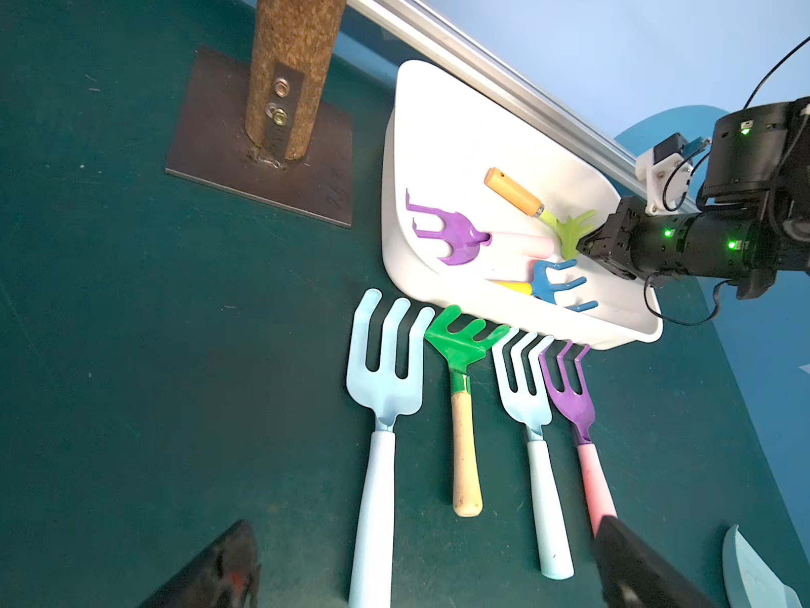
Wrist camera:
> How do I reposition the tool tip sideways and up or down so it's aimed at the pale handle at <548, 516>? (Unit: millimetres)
Slide 101 mm right and 175 mm down.
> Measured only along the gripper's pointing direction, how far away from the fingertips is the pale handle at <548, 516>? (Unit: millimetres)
The pale handle at <548, 516>: 121 mm.
